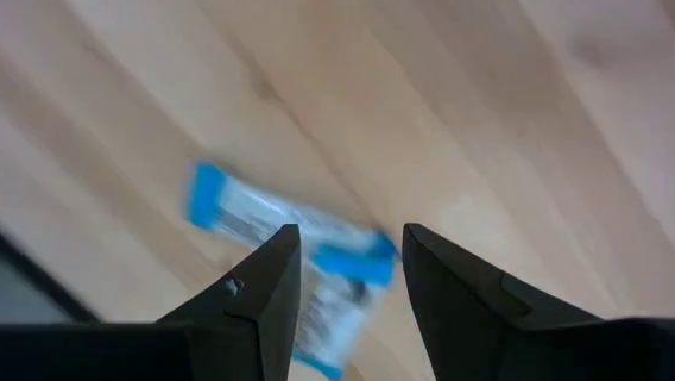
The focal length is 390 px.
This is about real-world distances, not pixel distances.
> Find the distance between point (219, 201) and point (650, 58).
About 0.168m.
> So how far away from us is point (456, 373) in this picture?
About 0.078m.
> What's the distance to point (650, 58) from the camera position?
About 0.129m.
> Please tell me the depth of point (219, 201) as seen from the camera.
About 0.170m.
